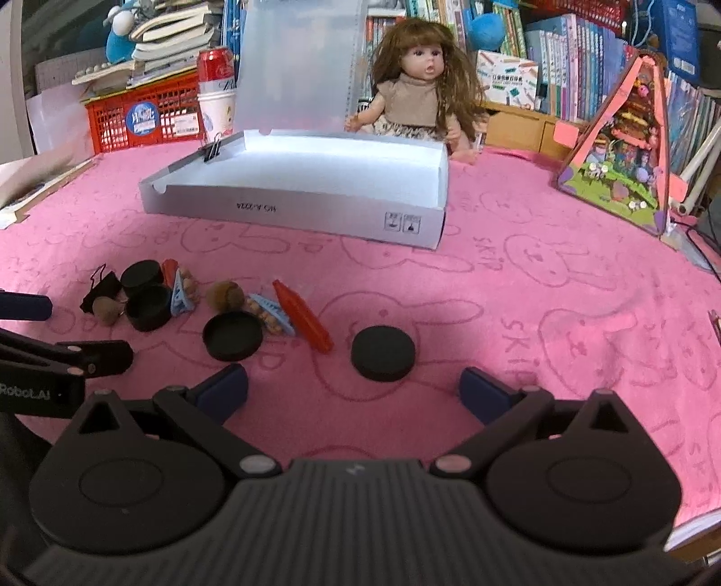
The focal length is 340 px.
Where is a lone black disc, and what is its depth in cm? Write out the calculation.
Location: (383, 347)
Endpoints: (350, 353), (416, 353)
Apparent size = 416 - 350 = 66 px
Real size ~ 3.3 cm
Depth = focal length * real size / apparent size = 340 * 3.3 / 66 = 17.0 cm
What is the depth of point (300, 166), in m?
0.395
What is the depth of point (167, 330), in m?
0.180
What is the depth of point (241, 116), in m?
0.516
